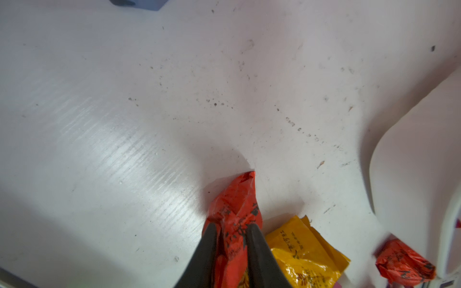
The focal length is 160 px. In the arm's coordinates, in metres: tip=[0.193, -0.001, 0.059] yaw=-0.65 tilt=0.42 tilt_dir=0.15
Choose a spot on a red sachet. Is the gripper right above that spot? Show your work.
Red sachet: pixel (402, 266)
Going straight down, the gripper lands at: (230, 232)
Error right in the image ~ 0.235 m
Error up in the image ~ -0.118 m
Image right, in the arm's axes = (cos(yaw), sin(yaw)) = (cos(-0.65), sin(-0.65)) = (0.796, -0.605)
Image up, in the arm's axes = (-sin(yaw), cos(yaw)) = (0.605, 0.796)
Move = error right * image right + error up * image up = 0.235 * (0.796, -0.605) + (-0.118) * (0.605, 0.796) = (0.116, -0.236) m
Target = tip + move = (0.193, -0.001) + (0.116, -0.236) = (0.309, -0.237) m
Distance to move = sqrt(0.116**2 + (-0.236)**2) = 0.263 m
Lined up (within 0.02 m)? 0.263 >= 0.02, so no
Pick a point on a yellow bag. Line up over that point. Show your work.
Yellow bag: pixel (312, 264)
Going straight down, the gripper lands at: (230, 232)
Error right in the image ~ 0.069 m
Error up in the image ~ -0.047 m
Image right, in the arm's axes = (cos(yaw), sin(yaw)) = (cos(-0.65), sin(-0.65)) = (0.796, -0.605)
Image up, in the arm's axes = (-sin(yaw), cos(yaw)) = (0.605, 0.796)
Move = error right * image right + error up * image up = 0.069 * (0.796, -0.605) + (-0.047) * (0.605, 0.796) = (0.026, -0.079) m
Target = tip + move = (0.193, -0.001) + (0.026, -0.079) = (0.219, -0.080) m
Distance to move = sqrt(0.026**2 + (-0.079)**2) = 0.083 m
Lined up to begin with (within 0.02 m)? 0.083 >= 0.02, so no
